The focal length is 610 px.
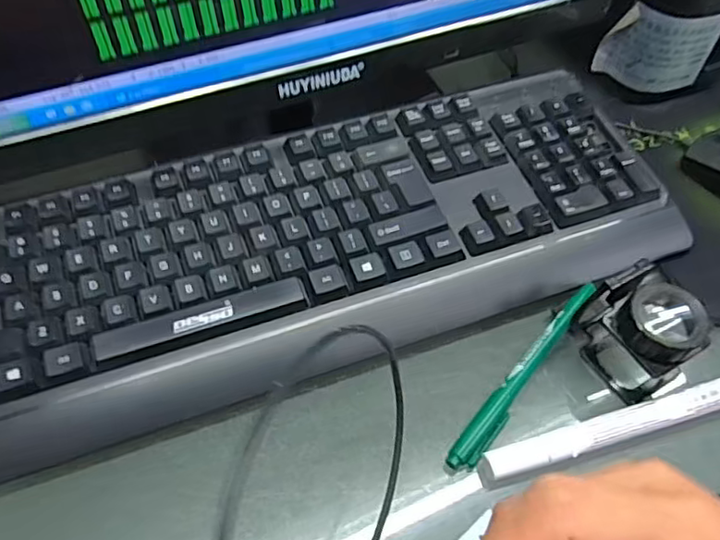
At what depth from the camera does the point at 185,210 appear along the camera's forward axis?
1.165 ft

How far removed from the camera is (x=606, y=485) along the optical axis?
0.178 m

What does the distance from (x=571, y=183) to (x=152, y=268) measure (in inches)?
10.24

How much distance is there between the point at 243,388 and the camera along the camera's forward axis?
32.3 cm

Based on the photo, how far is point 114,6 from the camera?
0.306 meters

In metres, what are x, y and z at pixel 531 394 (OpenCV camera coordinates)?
(0.094, 0.068, 0.333)

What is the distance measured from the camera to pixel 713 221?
0.410m

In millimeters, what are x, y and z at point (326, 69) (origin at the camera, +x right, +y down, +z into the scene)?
(-21, -124, 375)

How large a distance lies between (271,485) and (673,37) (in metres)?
0.406

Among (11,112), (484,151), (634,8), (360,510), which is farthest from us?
(634,8)

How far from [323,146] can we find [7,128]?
0.180 m

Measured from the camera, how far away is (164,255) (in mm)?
339

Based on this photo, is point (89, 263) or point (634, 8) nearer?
point (89, 263)

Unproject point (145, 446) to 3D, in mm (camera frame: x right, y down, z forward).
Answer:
(-111, 91, 309)

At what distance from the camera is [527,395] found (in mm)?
333

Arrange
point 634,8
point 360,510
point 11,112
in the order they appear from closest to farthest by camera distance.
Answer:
point 360,510 → point 11,112 → point 634,8

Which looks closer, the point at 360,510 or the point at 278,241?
the point at 360,510

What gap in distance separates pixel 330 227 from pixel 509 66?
0.835ft

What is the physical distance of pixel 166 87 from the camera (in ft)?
1.136

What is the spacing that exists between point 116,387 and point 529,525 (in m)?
0.219

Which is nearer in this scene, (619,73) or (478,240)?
(478,240)

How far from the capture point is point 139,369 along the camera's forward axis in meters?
0.310

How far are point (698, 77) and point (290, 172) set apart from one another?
33.5cm
